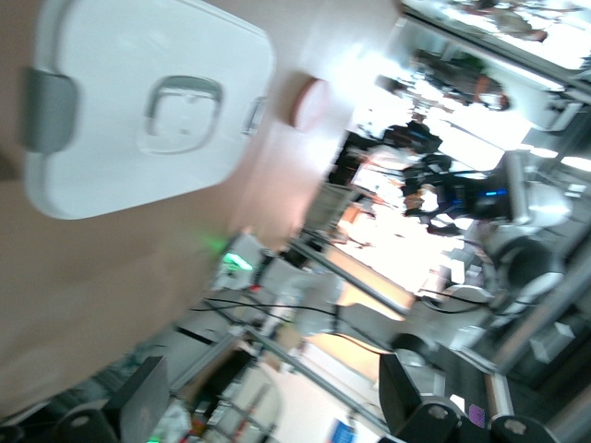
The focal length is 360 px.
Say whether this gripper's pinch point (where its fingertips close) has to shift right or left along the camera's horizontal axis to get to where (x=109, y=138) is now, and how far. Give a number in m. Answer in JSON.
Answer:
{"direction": "left", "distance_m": 0.172}

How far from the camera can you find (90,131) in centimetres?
32.1

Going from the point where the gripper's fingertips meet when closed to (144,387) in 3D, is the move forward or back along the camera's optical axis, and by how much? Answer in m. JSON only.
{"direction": "back", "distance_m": 0.037}

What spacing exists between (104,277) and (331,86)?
0.939 m

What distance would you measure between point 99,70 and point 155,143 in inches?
4.40

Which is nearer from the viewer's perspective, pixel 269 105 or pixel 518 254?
pixel 518 254

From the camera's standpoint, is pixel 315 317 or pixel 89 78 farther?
pixel 315 317

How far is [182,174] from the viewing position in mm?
478

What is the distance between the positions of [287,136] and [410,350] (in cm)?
71.5

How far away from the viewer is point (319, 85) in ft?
3.583

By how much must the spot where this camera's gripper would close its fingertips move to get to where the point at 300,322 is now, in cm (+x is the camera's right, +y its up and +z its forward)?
(1.7, -24.4, 96.3)

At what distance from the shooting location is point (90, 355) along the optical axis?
813mm

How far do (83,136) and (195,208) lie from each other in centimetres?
55.8

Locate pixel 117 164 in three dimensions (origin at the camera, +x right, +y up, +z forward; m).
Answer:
(-0.188, 0.063, 0.370)

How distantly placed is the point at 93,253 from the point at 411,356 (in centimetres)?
75.4

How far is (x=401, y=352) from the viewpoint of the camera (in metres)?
0.908

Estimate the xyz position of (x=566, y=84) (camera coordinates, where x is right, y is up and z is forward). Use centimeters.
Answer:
(95.3, 50.2, 126.1)

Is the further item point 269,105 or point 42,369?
point 269,105

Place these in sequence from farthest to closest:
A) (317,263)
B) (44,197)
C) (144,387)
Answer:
1. (317,263)
2. (44,197)
3. (144,387)

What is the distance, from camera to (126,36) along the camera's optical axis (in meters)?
0.303

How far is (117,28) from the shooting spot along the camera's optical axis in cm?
29.2

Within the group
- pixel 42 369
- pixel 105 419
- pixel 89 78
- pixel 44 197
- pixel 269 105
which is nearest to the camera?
pixel 105 419

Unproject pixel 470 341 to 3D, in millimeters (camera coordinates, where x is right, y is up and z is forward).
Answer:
(438, -297, 905)

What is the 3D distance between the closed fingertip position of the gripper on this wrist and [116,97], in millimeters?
288

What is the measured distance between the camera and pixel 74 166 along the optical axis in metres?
0.326

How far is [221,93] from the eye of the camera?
18.02 inches

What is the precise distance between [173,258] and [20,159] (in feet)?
2.093
